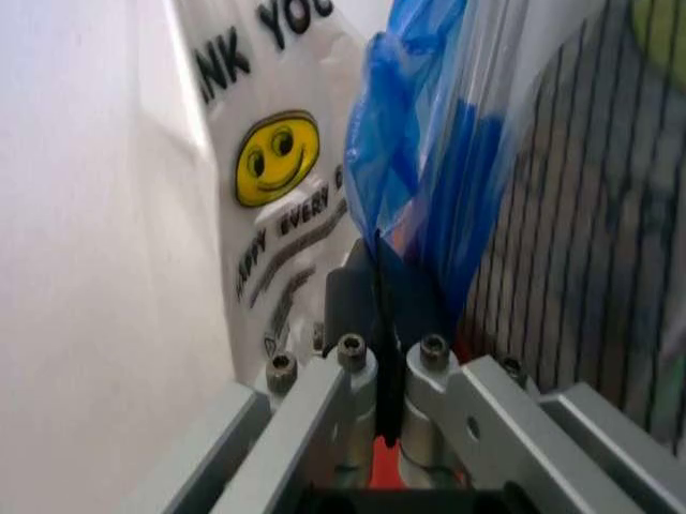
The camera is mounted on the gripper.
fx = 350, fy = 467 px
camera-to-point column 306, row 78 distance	352mm
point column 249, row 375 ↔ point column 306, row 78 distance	227mm
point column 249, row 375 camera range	328mm
